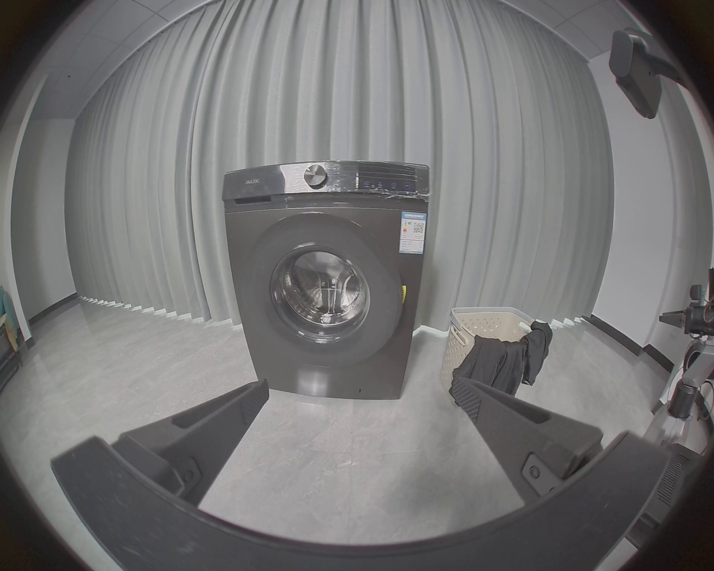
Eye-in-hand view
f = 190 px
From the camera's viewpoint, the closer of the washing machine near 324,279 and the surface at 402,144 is the washing machine near 324,279.
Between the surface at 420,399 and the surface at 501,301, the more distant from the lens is the surface at 501,301.
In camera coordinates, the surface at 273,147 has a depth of 85.0 centimetres.
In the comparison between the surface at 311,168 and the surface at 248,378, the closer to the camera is the surface at 311,168.
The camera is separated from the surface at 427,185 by 44.1 centimetres.
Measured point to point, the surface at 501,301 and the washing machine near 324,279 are 123.3 centimetres apart.
